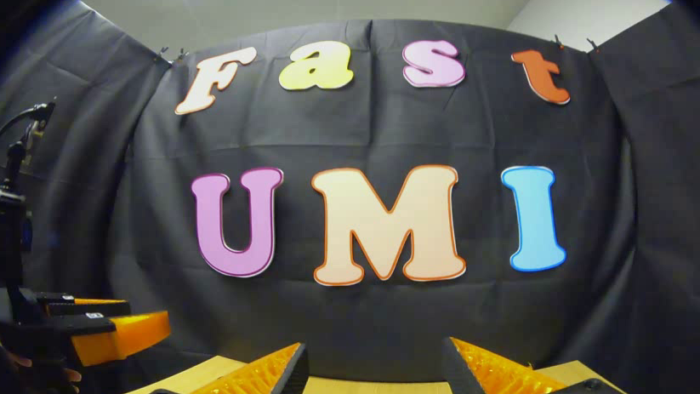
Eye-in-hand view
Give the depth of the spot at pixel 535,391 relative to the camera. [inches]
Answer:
2.1
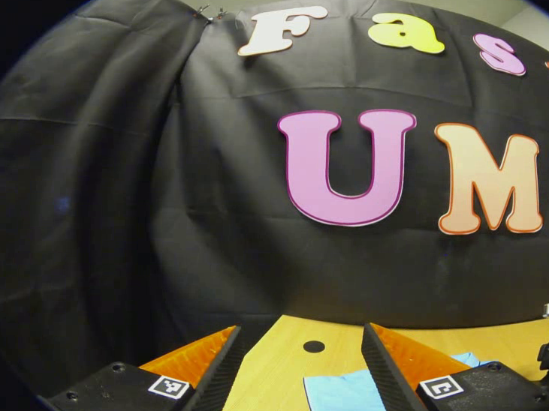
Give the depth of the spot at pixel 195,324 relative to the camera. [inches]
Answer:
24.9
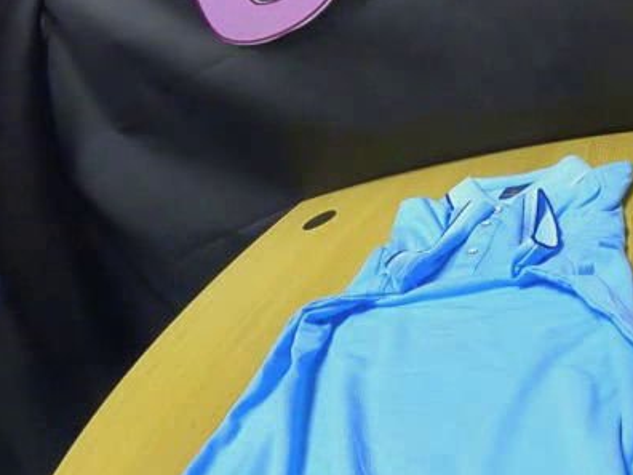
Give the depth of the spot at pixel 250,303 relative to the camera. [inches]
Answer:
23.9
